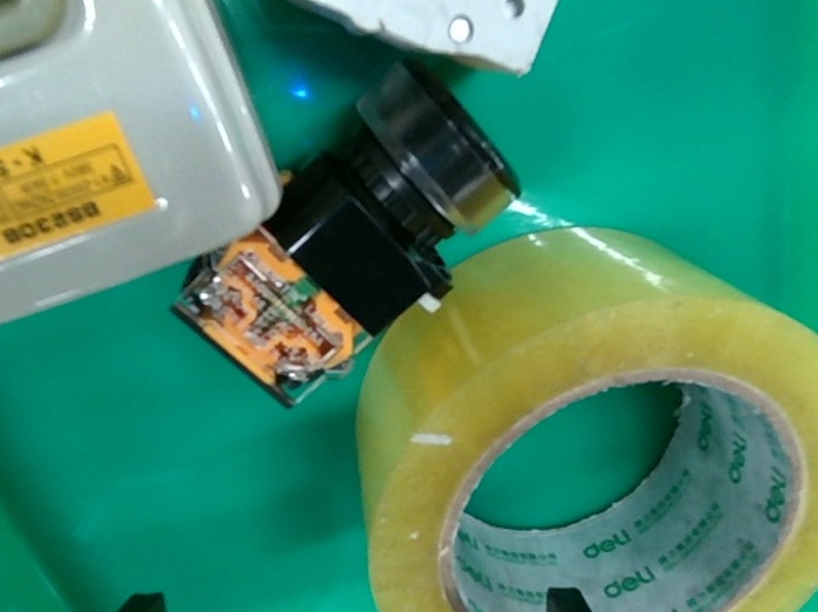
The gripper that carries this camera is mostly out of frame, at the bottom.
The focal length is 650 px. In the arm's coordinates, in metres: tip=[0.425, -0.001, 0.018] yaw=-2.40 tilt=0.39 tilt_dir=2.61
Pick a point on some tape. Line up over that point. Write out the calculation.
Tape: at (430, 455)
Going straight down, the gripper lands at: (354, 540)
Gap right in the picture ≈ 0.014 m
Gap up in the picture ≈ 0.059 m
Picture right, in the arm's axes = (cos(yaw), sin(yaw)) = (cos(-2.40), sin(-2.40)) = (-0.737, -0.675)
Picture up, in the arm's axes = (-sin(yaw), cos(yaw)) = (0.675, -0.737)
Move = gap right * picture right + gap up * picture up = 0.014 * (-0.737, -0.675) + 0.059 * (0.675, -0.737) = (0.030, -0.053) m
Goal = tip + move = (0.425, -0.001) + (0.030, -0.053) = (0.455, -0.054) m
Length of the move = sqrt(0.030^2 + (-0.053)^2) = 0.061 m
Lined up to begin with (within 0.02 m)? 0.061 >= 0.02, so no
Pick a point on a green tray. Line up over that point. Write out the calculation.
Green tray: at (729, 140)
Going straight down, the gripper lands at: (354, 540)
Gap right in the picture ≈ 0.092 m
Gap up in the picture ≈ 0.107 m
Picture right, in the arm's axes = (cos(yaw), sin(yaw)) = (cos(-2.40), sin(-2.40)) = (-0.737, -0.675)
Picture up, in the arm's axes = (-sin(yaw), cos(yaw)) = (0.675, -0.737)
Move = gap right * picture right + gap up * picture up = 0.092 * (-0.737, -0.675) + 0.107 * (0.675, -0.737) = (0.004, -0.141) m
Goal = tip + move = (0.425, -0.001) + (0.004, -0.141) = (0.429, -0.142) m
Length of the move = sqrt(0.004^2 + (-0.141)^2) = 0.141 m
Lined up to begin with (within 0.02 m)? 0.141 >= 0.02, so no
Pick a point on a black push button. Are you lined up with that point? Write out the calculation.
Black push button: at (379, 204)
Going straight down, the gripper lands at: (354, 540)
Gap right in the picture ≈ 0.008 m
Gap up in the picture ≈ 0.101 m
Picture right, in the arm's axes = (cos(yaw), sin(yaw)) = (cos(-2.40), sin(-2.40)) = (-0.737, -0.675)
Picture up, in the arm's axes = (-sin(yaw), cos(yaw)) = (0.675, -0.737)
Move = gap right * picture right + gap up * picture up = 0.008 * (-0.737, -0.675) + 0.101 * (0.675, -0.737) = (0.062, -0.080) m
Goal = tip + move = (0.425, -0.001) + (0.062, -0.080) = (0.487, -0.081) m
Length of the move = sqrt(0.062^2 + (-0.080)^2) = 0.101 m
Lined up (within 0.02 m)? 0.101 >= 0.02, so no
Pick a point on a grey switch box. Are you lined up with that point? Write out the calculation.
Grey switch box: at (30, 123)
Going straight down, the gripper lands at: (354, 540)
Gap right in the picture ≈ -0.041 m
Gap up in the picture ≈ 0.120 m
Picture right, in the arm's axes = (cos(yaw), sin(yaw)) = (cos(-2.40), sin(-2.40)) = (-0.737, -0.675)
Picture up, in the arm's axes = (-sin(yaw), cos(yaw)) = (0.675, -0.737)
Move = gap right * picture right + gap up * picture up = -0.041 * (-0.737, -0.675) + 0.120 * (0.675, -0.737) = (0.111, -0.061) m
Goal = tip + move = (0.425, -0.001) + (0.111, -0.061) = (0.536, -0.062) m
Length of the move = sqrt(0.111^2 + (-0.061)^2) = 0.127 m
Lined up (within 0.02 m)? 0.127 >= 0.02, so no
